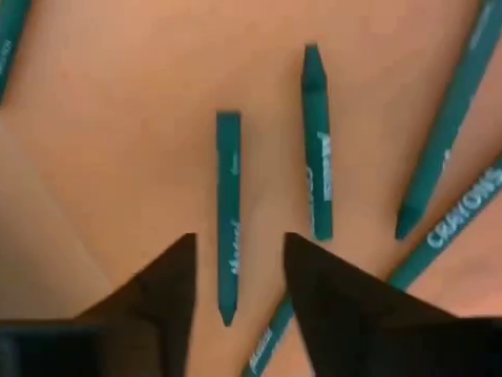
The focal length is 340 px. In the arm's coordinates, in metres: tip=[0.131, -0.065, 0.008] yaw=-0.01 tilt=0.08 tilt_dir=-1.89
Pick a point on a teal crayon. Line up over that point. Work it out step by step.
Teal crayon: at (477, 55)
Going straight down, the gripper lands at: (239, 229)
Offset right in the picture ≈ 0.066 m
Offset up in the picture ≈ 0.058 m
Picture right, in the arm's axes = (cos(yaw), sin(yaw)) = (cos(-0.01), sin(-0.01)) = (1.000, -0.010)
Picture up, in the arm's axes = (-sin(yaw), cos(yaw)) = (0.010, 1.000)
Move = offset right · picture right + offset up · picture up = 0.066 · (1.000, -0.010) + 0.058 · (0.010, 1.000) = (0.067, 0.057) m
Goal = tip + move = (0.131, -0.065) + (0.067, 0.057) = (0.198, -0.008) m
Distance to move = √(0.067² + 0.057²) = 0.088 m
Lined up before the move (within 0.02 m)? 0.088 ≥ 0.02, so no
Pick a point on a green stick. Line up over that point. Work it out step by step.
Green stick: at (314, 79)
Going straight down, the gripper lands at: (239, 229)
Offset right in the picture ≈ 0.021 m
Offset up in the picture ≈ 0.051 m
Picture right, in the arm's axes = (cos(yaw), sin(yaw)) = (cos(-0.01), sin(-0.01)) = (1.000, -0.010)
Picture up, in the arm's axes = (-sin(yaw), cos(yaw)) = (0.010, 1.000)
Move = offset right · picture right + offset up · picture up = 0.021 · (1.000, -0.010) + 0.051 · (0.010, 1.000) = (0.022, 0.051) m
Goal = tip + move = (0.131, -0.065) + (0.022, 0.051) = (0.153, -0.014) m
Distance to move = √(0.022² + 0.051²) = 0.056 m
Lined up before the move (within 0.02 m)? 0.056 ≥ 0.02, so no
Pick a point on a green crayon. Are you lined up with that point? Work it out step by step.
Green crayon: at (5, 30)
Going straight down, the gripper lands at: (239, 229)
Offset right in the picture ≈ -0.071 m
Offset up in the picture ≈ 0.065 m
Picture right, in the arm's axes = (cos(yaw), sin(yaw)) = (cos(-0.01), sin(-0.01)) = (1.000, -0.010)
Picture up, in the arm's axes = (-sin(yaw), cos(yaw)) = (0.010, 1.000)
Move = offset right · picture right + offset up · picture up = -0.071 · (1.000, -0.010) + 0.065 · (0.010, 1.000) = (-0.070, 0.066) m
Goal = tip + move = (0.131, -0.065) + (-0.070, 0.066) = (0.061, 0.001) m
Distance to move = √((-0.070)² + 0.066²) = 0.096 m
Lined up (within 0.02 m)? 0.096 ≥ 0.02, so no
